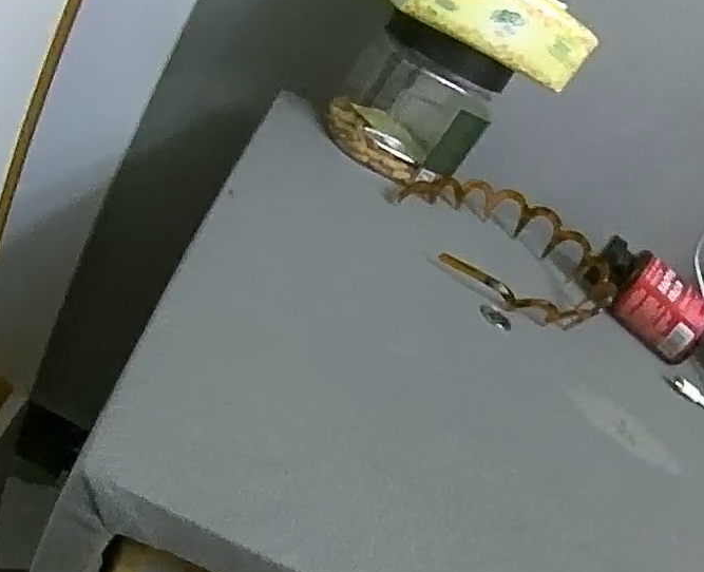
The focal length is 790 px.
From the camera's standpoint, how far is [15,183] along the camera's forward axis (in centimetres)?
41.8

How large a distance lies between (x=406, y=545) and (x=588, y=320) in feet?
0.931

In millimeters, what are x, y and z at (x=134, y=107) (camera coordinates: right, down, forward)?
(-152, -132, 538)

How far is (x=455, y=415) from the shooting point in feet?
1.007

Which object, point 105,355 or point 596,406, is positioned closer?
point 596,406

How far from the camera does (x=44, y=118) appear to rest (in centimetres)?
44.3

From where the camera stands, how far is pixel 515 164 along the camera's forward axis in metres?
0.547

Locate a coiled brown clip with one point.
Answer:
(516,224)

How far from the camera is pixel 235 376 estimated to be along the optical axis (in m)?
0.255

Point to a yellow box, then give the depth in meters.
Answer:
[496, 12], 0.424 meters

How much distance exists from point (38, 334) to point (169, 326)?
1.331 ft

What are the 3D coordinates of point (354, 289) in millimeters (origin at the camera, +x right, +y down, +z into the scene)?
(1, 2, 346)

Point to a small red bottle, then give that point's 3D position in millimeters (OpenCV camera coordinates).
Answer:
(659,299), at (200, 2, 488)

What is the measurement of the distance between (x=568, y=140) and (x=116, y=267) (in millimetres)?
358

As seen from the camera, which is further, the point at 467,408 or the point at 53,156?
the point at 53,156

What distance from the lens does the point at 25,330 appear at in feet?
1.936

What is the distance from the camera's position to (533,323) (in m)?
0.422

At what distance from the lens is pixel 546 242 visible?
0.541 meters

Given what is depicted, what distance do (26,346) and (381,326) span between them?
390 mm
